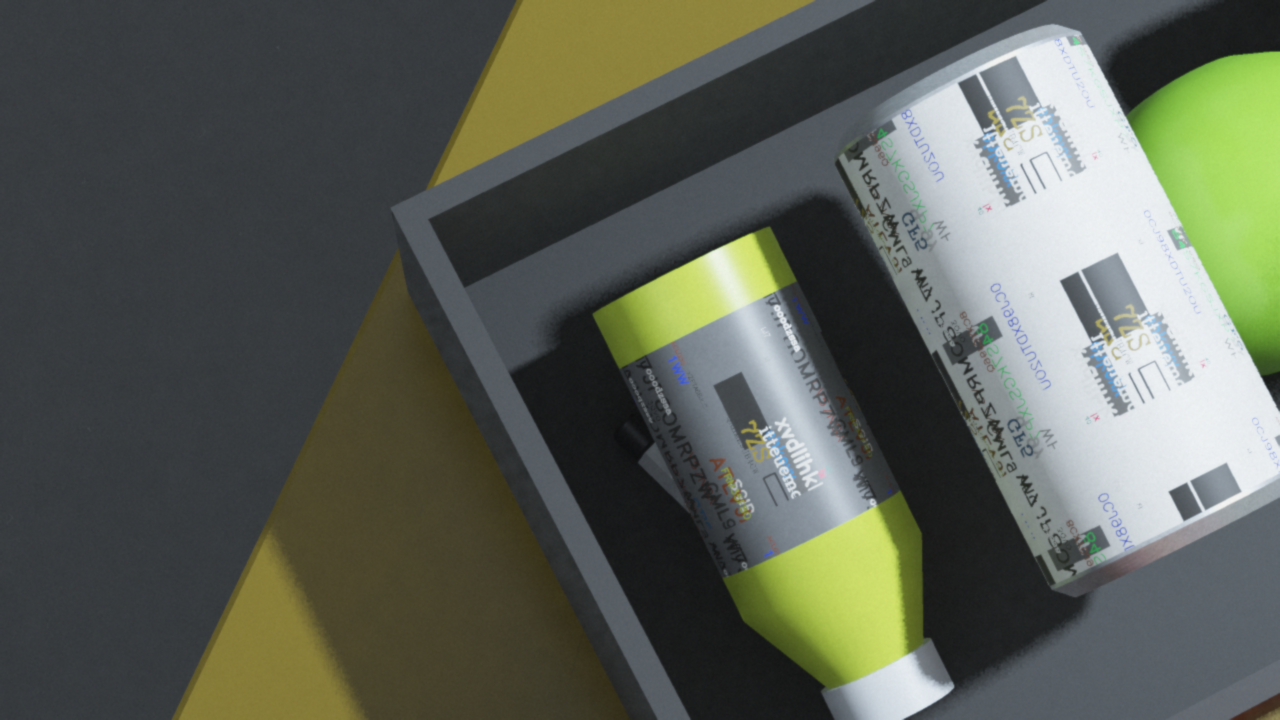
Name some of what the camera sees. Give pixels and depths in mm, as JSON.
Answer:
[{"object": "can", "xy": [1064, 307], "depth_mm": 757}]

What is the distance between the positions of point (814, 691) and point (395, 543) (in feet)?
0.374

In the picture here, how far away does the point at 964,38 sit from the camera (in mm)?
889

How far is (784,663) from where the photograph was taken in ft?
2.785

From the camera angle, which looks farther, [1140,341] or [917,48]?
[917,48]

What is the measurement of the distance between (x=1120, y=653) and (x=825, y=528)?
101 millimetres

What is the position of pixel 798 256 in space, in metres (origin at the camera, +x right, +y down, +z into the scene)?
(0.042, -0.027, 0.876)

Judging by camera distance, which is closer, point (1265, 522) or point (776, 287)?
point (776, 287)

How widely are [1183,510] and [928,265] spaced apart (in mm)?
81

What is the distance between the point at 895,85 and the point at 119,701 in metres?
0.764

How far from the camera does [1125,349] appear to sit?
0.755 m

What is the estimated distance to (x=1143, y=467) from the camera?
0.753 m

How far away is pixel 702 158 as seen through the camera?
2.857 feet

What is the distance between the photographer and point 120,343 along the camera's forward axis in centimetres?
159.0

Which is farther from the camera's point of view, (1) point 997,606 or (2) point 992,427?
(1) point 997,606

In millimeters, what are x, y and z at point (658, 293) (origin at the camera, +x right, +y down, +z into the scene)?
(4, -16, 799)

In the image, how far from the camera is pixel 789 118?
87.6 cm

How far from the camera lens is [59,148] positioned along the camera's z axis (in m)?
1.613
